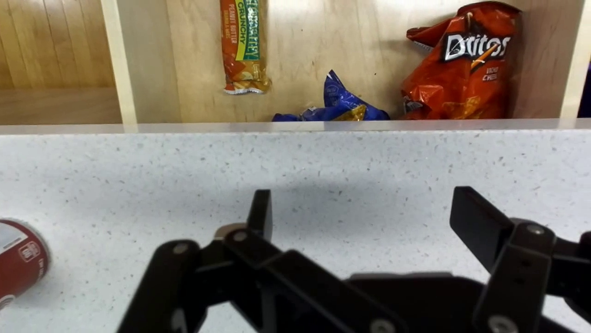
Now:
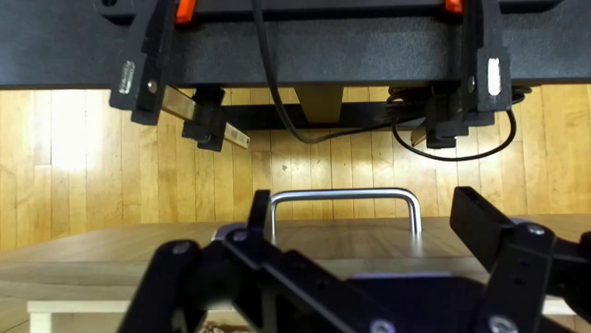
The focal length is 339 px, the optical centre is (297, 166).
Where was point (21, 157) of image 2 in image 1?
out of view
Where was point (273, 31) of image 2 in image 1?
out of view
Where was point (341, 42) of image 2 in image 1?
out of view
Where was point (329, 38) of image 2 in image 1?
out of view
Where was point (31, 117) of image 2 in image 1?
out of view
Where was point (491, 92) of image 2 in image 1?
out of view
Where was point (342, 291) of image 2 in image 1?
on the gripper
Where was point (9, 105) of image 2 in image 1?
out of view
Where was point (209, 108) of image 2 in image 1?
out of view
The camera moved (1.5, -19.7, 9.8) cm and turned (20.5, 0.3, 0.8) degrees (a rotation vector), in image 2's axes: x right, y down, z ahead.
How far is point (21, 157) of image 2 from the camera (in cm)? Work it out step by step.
Same point in image 1: out of view, so can't triangulate
Depth ≈ 108.4 cm
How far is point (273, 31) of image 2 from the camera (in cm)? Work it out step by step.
Same point in image 1: out of view, so can't triangulate
Depth ≈ 22.1 cm
